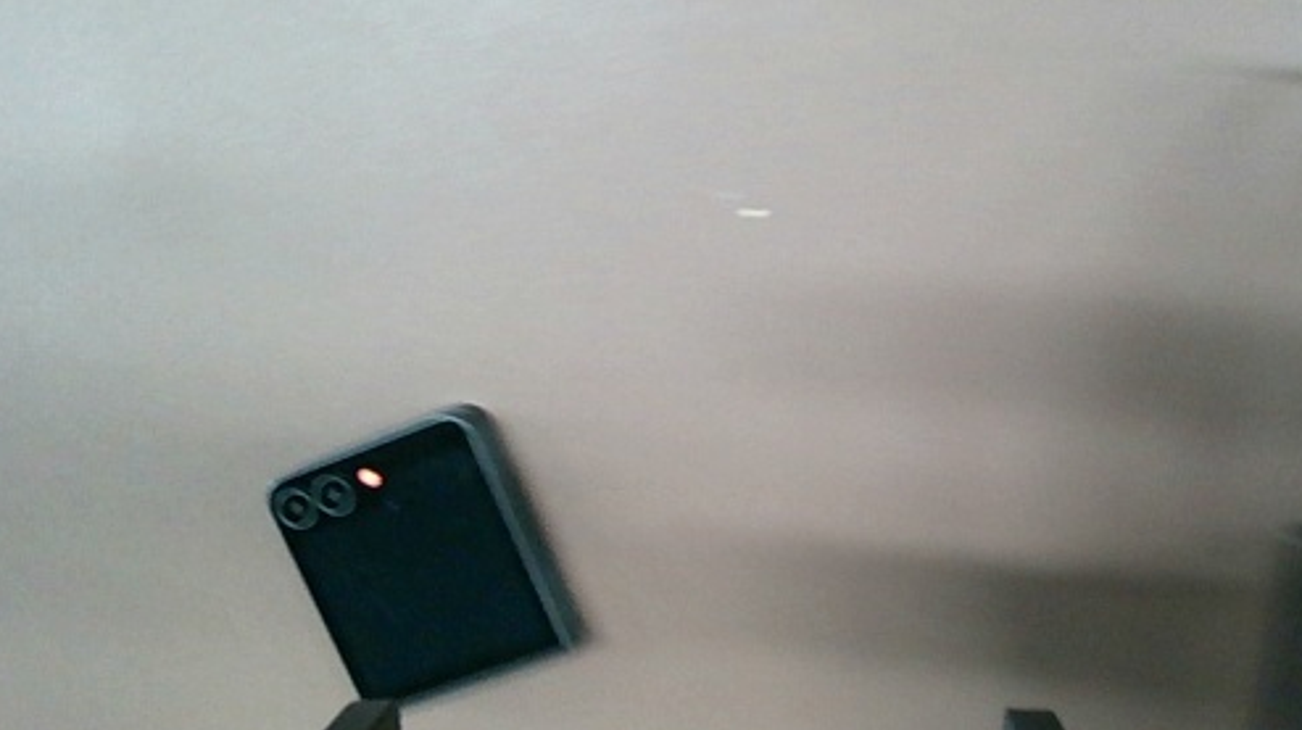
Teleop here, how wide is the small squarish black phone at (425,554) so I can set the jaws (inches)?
2.9

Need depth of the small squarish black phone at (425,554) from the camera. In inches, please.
12.1

